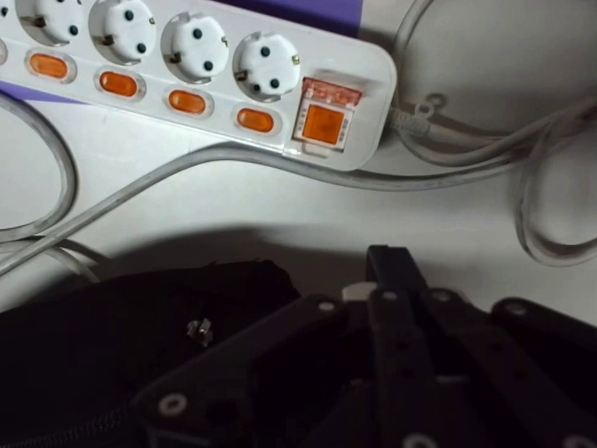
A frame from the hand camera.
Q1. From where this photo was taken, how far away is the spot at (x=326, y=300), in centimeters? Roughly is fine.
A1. about 12 cm

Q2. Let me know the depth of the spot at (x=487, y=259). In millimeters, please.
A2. about 335 mm

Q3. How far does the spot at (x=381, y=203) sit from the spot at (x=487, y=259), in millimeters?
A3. about 91 mm

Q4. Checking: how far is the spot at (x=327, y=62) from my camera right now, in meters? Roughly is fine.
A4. about 0.26 m

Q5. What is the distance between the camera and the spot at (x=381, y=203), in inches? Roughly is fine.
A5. about 13 in

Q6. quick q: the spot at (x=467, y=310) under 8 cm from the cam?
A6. no

